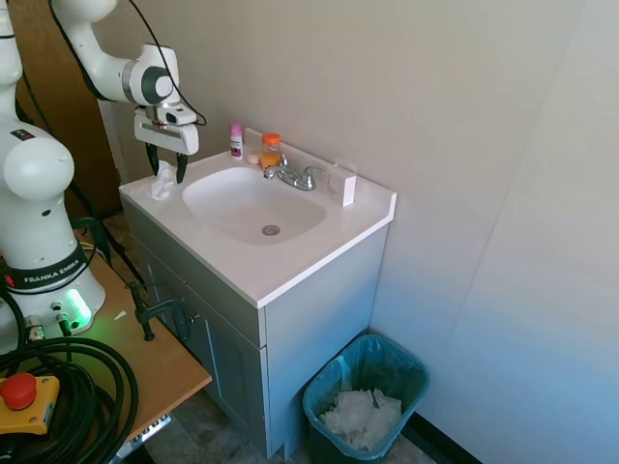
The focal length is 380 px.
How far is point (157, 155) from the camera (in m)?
1.079
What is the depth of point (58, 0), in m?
0.664
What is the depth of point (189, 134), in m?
0.976
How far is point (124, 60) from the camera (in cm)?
85.3
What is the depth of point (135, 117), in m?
1.028
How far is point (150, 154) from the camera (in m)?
1.071
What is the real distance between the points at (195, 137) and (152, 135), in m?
0.132
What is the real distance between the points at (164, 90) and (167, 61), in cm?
8.0
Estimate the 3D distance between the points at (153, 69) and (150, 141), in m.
0.243
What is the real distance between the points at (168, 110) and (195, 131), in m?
0.082
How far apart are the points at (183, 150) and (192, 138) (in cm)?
4.1
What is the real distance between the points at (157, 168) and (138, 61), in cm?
32.2
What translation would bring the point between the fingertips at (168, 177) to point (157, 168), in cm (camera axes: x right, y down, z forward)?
-3.5, -2.6, 0.3
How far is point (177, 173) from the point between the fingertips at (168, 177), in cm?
5.4
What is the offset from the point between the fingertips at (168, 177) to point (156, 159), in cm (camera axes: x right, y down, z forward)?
-3.2, -5.1, -1.2
